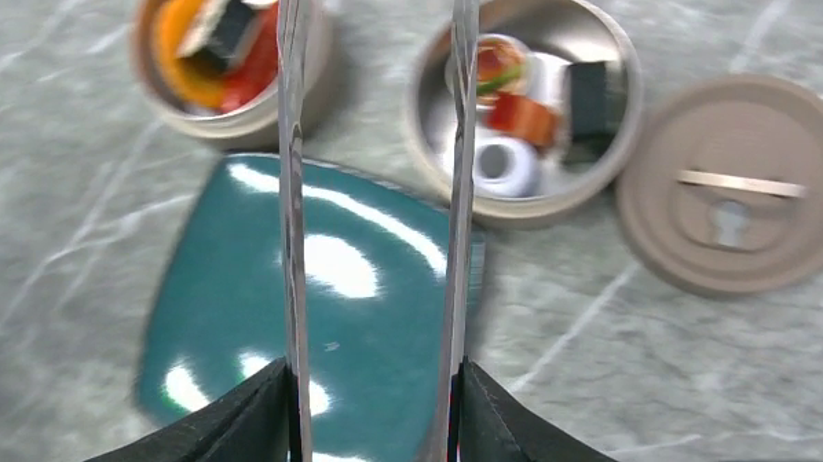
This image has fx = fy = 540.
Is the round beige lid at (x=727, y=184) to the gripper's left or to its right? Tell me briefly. Should be right.
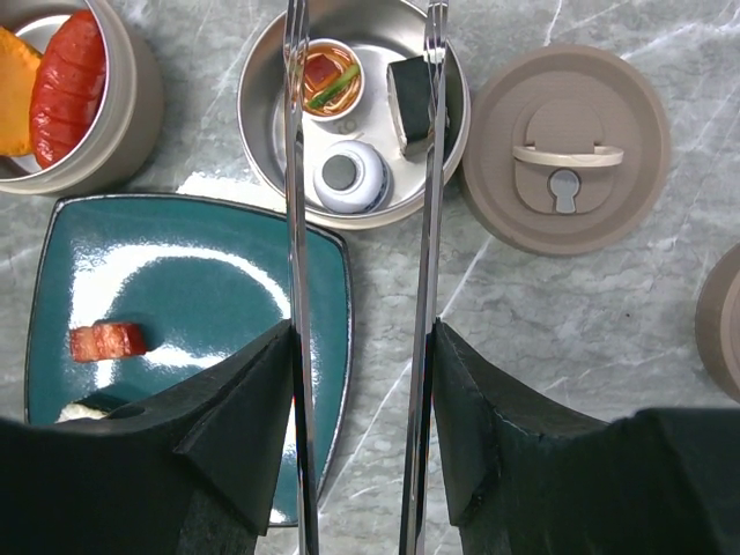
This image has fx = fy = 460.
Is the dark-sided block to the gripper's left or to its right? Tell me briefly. Should be right.
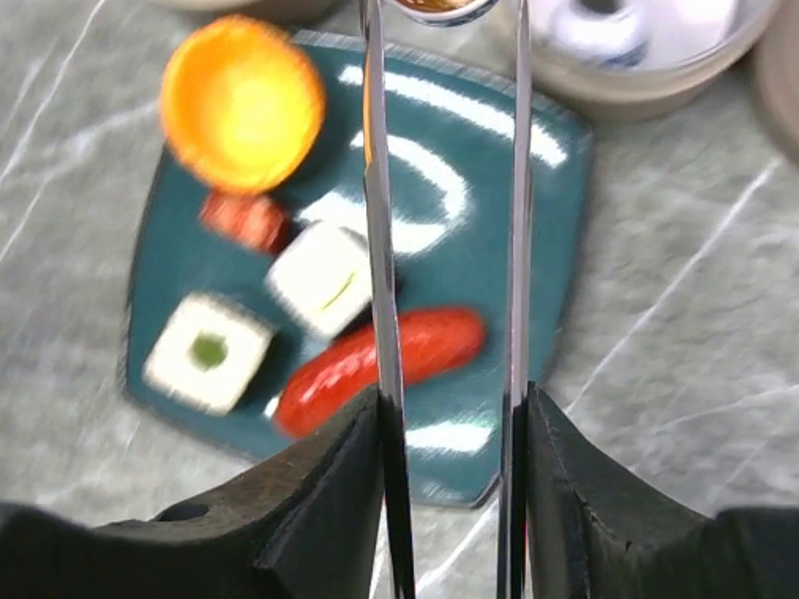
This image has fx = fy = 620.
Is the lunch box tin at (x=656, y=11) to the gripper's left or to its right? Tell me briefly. Should be right.
